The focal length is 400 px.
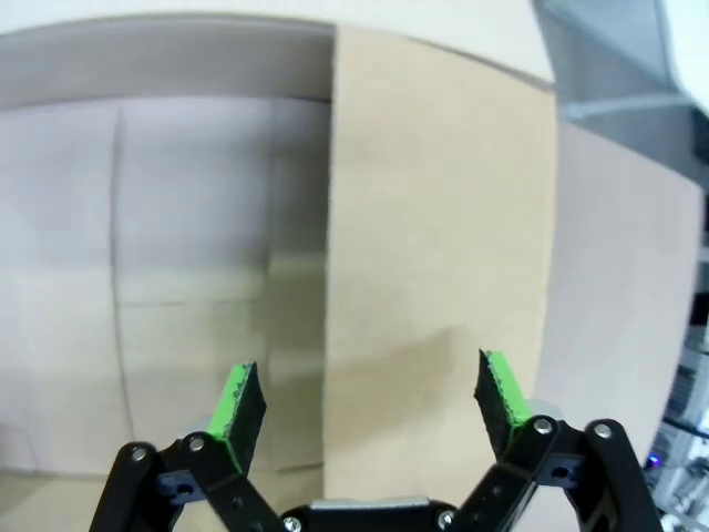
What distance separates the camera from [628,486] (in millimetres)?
69

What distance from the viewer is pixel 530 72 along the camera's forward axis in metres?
0.16

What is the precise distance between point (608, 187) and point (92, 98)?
43.6 cm

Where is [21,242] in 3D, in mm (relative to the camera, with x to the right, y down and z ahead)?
(-199, -20, 181)

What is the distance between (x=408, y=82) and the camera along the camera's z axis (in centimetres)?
13.2

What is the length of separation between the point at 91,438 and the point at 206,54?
237 mm

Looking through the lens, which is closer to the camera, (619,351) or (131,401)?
(131,401)

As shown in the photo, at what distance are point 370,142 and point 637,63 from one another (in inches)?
80.51

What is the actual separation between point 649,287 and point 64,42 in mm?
557

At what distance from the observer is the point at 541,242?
18.0 centimetres

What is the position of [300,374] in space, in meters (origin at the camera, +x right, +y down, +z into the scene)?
(-0.035, 0.063, 0.253)

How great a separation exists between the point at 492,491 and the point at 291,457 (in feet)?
0.71

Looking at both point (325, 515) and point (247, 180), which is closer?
point (325, 515)

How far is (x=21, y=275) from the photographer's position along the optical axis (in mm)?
183

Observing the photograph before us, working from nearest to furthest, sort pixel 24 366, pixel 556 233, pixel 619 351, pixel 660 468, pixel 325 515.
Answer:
1. pixel 325 515
2. pixel 24 366
3. pixel 556 233
4. pixel 619 351
5. pixel 660 468

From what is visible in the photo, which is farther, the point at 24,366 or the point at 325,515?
the point at 24,366

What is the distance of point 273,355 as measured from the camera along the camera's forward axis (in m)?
0.24

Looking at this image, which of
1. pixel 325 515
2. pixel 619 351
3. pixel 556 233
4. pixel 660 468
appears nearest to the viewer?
pixel 325 515

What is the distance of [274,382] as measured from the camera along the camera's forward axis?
0.25 meters

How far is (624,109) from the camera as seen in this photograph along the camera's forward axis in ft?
4.62

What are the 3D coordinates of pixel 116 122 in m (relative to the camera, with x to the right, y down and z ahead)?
(-0.137, -0.088, 0.193)

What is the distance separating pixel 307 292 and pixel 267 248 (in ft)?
0.12

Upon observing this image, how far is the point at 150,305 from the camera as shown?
0.21 metres
